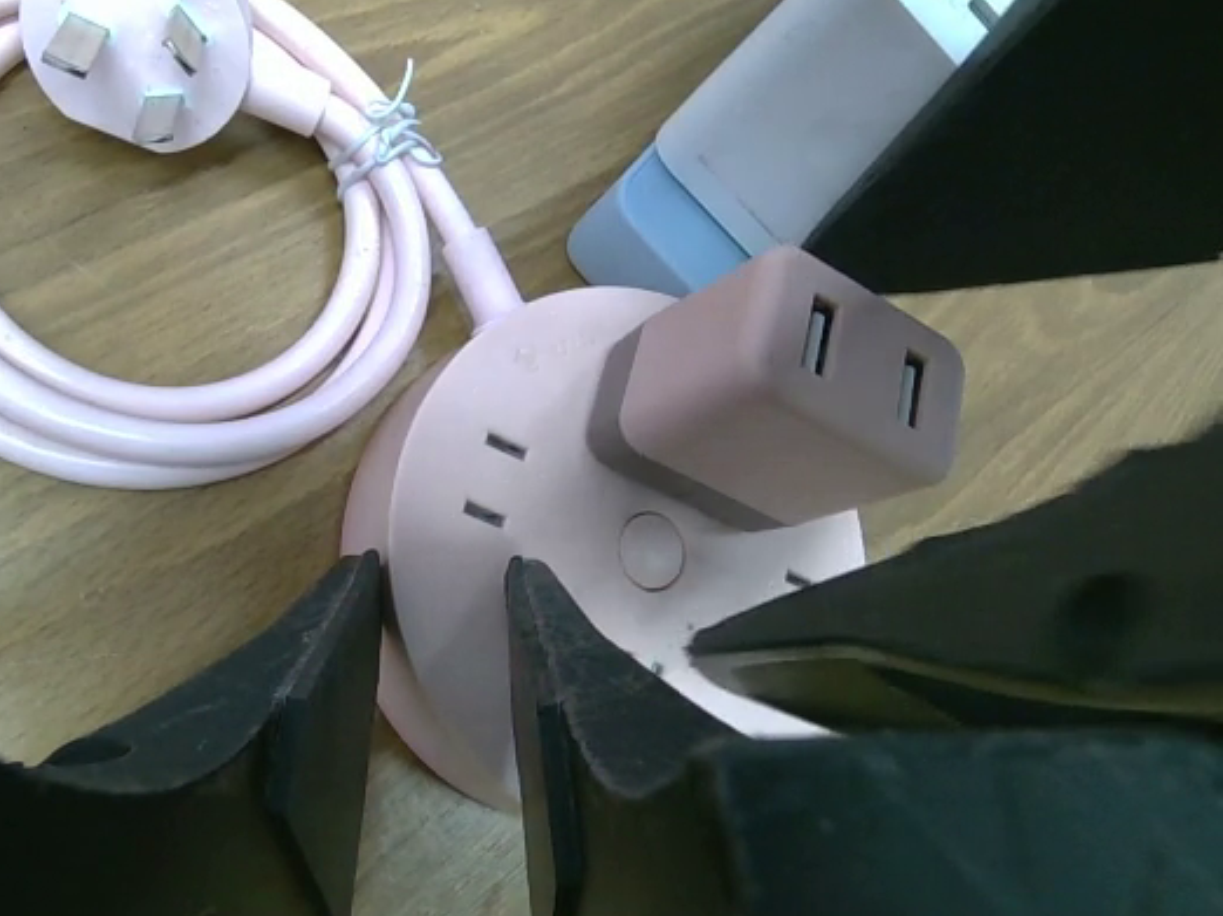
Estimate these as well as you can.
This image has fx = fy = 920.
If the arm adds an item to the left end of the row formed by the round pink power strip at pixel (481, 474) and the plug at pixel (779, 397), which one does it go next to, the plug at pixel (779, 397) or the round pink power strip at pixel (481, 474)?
The round pink power strip.
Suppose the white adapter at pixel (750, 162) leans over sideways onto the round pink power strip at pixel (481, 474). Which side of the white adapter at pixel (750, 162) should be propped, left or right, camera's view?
Left.
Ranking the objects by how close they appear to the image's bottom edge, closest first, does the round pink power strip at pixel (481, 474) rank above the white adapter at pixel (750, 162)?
Yes.
